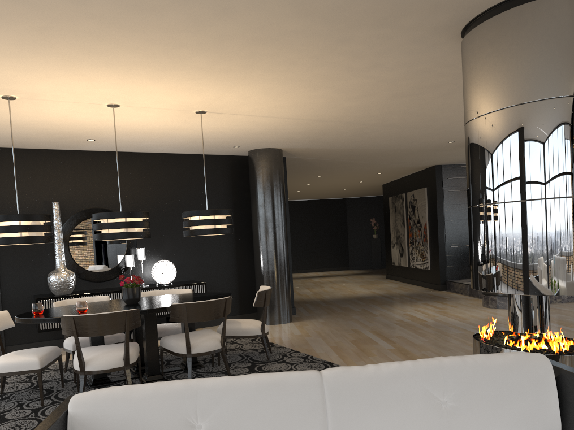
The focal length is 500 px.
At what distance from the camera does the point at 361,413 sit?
186 centimetres

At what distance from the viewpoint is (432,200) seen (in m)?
11.1

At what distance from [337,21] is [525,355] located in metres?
2.40

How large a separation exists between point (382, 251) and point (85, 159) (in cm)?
1344

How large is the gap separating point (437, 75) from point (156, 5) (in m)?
2.68

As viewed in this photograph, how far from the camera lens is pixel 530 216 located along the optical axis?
310 cm

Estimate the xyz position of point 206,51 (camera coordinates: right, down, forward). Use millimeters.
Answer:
(-594, -1192, 3796)

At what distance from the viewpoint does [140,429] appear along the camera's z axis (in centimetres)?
176

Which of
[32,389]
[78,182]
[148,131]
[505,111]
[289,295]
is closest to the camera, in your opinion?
[505,111]

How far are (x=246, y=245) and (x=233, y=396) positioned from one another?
642cm

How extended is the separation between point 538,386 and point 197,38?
296 centimetres

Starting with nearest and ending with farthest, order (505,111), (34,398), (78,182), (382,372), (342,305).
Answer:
(382,372) < (505,111) < (34,398) < (78,182) < (342,305)

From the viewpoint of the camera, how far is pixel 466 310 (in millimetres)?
8009

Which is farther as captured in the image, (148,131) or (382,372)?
(148,131)

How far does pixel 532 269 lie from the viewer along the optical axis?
3080 mm

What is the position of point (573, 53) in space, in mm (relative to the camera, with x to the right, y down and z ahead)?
(1685, -946, 3042)

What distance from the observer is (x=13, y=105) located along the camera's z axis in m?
4.84

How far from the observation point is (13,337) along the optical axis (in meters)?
6.51

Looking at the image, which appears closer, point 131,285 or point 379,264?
point 131,285

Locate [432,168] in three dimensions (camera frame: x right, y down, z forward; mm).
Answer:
(3183, -1014, 11036)

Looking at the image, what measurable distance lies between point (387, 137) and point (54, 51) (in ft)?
16.3

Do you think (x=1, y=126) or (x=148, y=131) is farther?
(x=148, y=131)

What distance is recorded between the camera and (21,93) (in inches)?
177
